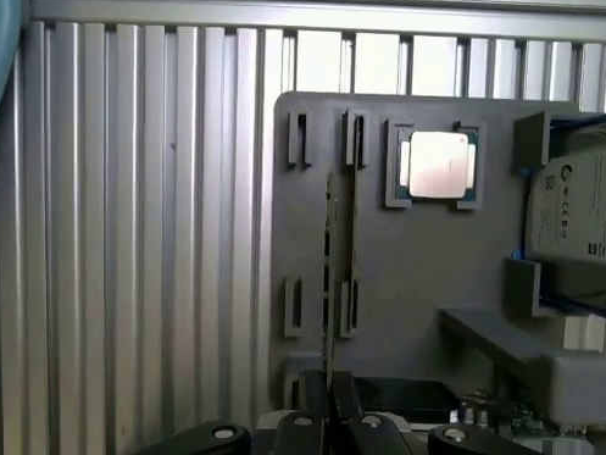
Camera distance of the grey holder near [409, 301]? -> 0.332 m
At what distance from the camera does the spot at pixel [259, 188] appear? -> 0.328 m
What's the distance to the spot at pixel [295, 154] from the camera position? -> 0.303 m
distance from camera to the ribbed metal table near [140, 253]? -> 0.325 m
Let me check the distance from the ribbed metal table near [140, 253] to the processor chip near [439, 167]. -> 0.208 m
